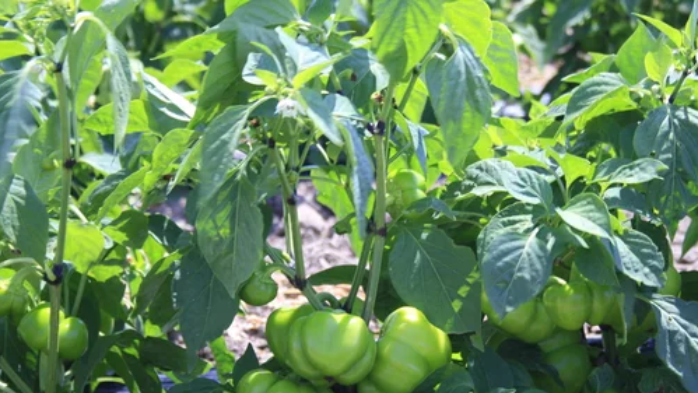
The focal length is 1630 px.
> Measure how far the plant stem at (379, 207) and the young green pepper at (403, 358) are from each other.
10.8 centimetres
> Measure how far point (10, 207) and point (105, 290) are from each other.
20.8 centimetres
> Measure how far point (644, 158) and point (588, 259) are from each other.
8.3 centimetres
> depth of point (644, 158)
113.8 centimetres
